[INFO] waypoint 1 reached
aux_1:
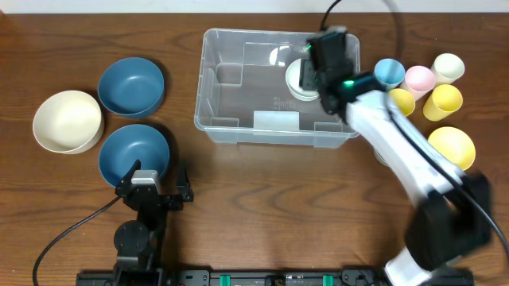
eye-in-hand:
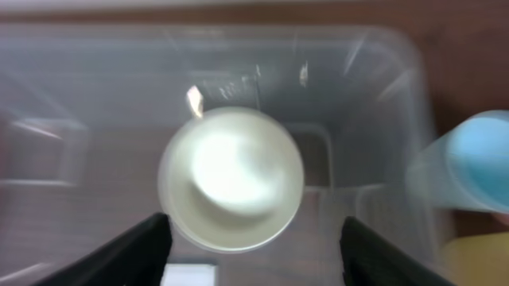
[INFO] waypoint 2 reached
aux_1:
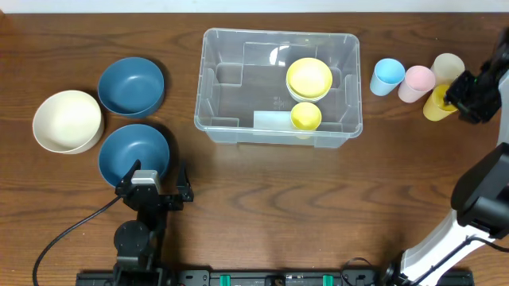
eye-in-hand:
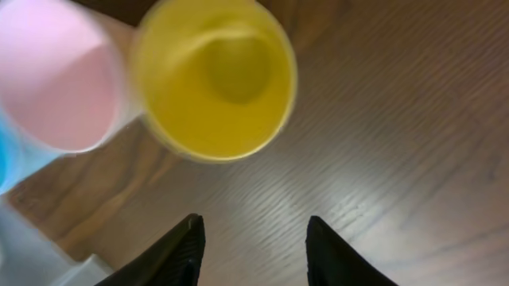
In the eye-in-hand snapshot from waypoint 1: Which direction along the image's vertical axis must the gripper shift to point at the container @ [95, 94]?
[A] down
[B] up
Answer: [B]
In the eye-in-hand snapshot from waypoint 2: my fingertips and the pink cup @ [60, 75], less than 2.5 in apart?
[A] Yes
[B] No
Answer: [B]
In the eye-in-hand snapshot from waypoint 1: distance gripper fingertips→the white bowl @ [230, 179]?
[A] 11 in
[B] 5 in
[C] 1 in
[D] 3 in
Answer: [B]
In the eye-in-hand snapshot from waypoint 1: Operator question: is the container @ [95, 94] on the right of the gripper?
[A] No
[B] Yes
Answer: [A]
